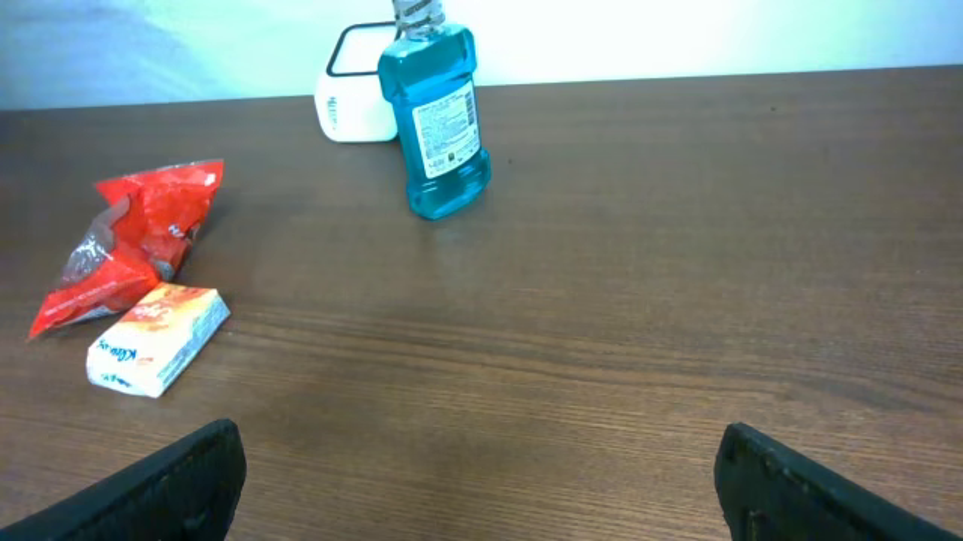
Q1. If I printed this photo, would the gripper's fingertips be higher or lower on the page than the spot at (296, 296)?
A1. lower

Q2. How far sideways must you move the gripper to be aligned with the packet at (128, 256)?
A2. 259 mm to the left

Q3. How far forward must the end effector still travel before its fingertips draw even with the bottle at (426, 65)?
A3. 287 mm

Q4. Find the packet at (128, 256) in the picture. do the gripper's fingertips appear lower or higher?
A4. lower

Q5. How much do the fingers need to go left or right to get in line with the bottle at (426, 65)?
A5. 36 mm to the left

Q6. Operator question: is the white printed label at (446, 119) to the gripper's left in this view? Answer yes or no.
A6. yes

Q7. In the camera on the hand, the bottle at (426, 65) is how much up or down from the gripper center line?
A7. 60 mm up

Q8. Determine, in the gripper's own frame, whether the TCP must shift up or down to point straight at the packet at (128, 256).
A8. down

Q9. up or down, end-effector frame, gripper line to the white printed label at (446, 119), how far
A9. 22 mm up

